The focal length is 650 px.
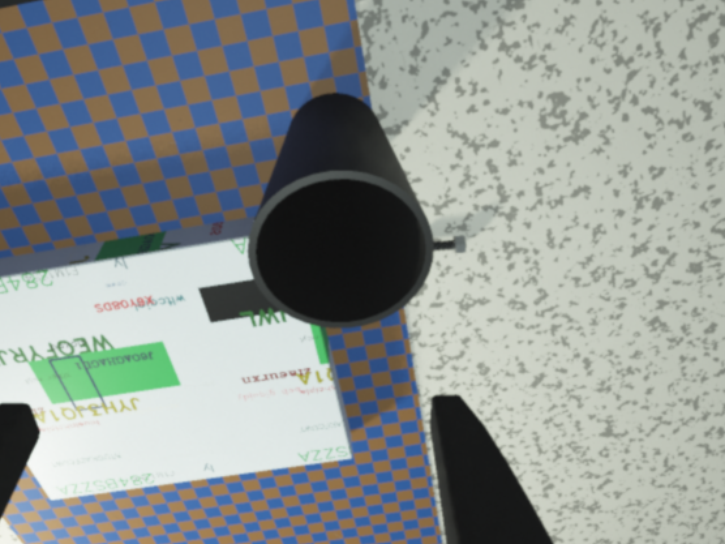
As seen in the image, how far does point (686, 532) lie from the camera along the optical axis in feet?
1.753

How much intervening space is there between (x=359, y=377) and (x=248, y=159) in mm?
164

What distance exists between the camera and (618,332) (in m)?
0.410

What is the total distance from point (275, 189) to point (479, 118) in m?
0.143

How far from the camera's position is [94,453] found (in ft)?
1.357

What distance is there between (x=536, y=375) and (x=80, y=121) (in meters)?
0.311

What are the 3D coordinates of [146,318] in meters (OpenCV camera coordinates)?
(-0.120, 0.026, 0.356)

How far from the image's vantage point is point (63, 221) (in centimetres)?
34.3

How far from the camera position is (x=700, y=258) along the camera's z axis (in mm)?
382

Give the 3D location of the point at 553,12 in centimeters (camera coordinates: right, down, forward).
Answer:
(8.8, -12.0, 29.9)

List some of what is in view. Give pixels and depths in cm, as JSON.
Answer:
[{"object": "cup", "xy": [339, 225], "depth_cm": 30.3}, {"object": "bolt", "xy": [453, 244], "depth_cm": 36.0}, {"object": "box", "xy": [144, 359], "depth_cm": 37.2}]

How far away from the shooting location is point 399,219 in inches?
10.79

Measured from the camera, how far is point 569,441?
46.5cm

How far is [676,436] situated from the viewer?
46.8 centimetres
